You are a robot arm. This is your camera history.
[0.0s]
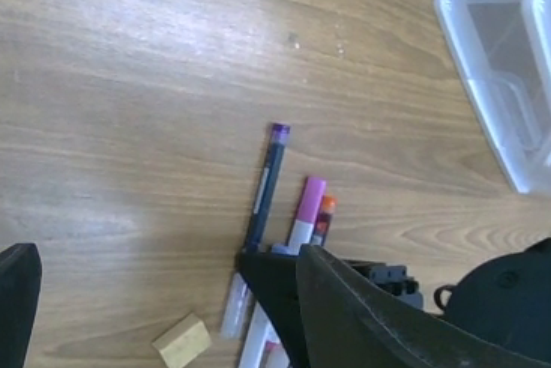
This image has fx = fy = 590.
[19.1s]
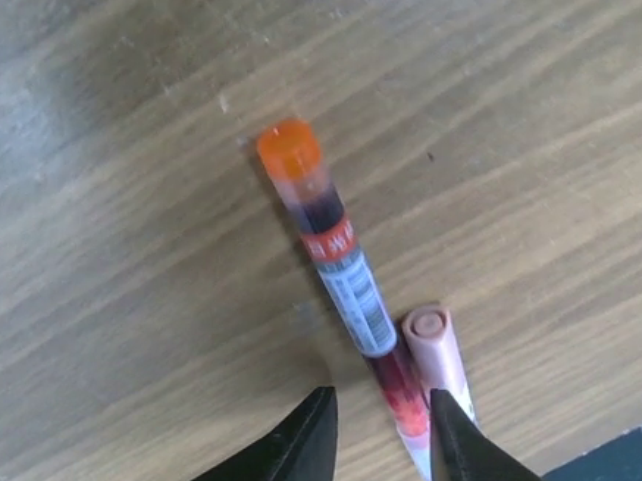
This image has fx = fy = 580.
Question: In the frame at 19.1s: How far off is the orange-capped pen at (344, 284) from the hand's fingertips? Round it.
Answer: 4 cm

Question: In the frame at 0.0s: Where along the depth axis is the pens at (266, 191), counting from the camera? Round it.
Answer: 37 cm

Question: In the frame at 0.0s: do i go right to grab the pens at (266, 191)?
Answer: yes

